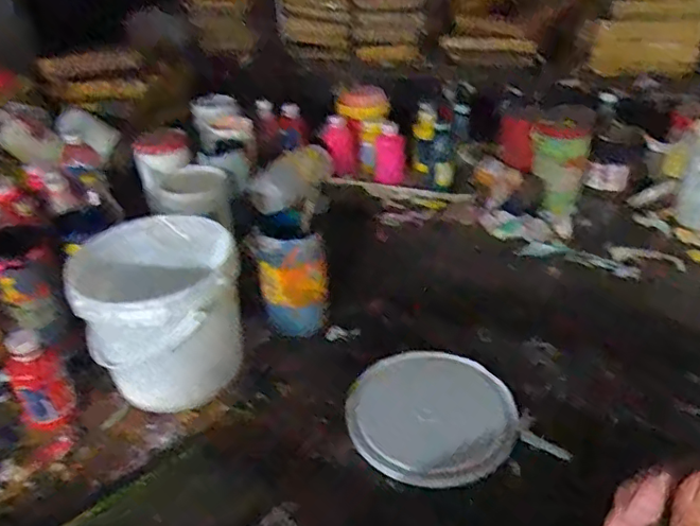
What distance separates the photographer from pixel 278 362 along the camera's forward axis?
2.943 feet

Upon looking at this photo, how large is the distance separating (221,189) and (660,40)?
114.7cm

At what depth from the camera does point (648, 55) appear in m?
1.48

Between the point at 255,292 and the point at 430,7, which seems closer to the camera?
the point at 255,292

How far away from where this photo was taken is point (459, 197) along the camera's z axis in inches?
44.35

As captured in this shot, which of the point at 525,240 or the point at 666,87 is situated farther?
the point at 666,87

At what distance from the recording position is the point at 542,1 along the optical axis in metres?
1.66

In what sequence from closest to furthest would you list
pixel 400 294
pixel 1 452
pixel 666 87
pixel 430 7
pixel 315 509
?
pixel 315 509, pixel 1 452, pixel 400 294, pixel 666 87, pixel 430 7

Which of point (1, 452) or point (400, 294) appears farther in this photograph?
point (400, 294)

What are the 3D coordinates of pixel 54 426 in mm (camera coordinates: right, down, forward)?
(-363, 201, 732)

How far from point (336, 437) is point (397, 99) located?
1.20m

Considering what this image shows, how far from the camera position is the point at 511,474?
65.9 cm

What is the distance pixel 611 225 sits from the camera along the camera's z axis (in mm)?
1133

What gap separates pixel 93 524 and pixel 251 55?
5.879 feet

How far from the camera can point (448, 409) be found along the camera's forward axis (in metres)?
0.72

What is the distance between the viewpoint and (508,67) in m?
1.76

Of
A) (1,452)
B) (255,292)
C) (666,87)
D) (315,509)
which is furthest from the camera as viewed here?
(666,87)

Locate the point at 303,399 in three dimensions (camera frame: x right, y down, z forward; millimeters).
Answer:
(-55, 162, 708)

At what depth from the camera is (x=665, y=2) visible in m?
1.41

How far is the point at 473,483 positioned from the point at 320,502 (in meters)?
0.17

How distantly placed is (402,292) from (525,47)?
107.9 centimetres

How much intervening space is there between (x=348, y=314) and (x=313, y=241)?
0.703 ft

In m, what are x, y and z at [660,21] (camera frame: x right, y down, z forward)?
(0.748, -0.582, 1.438)
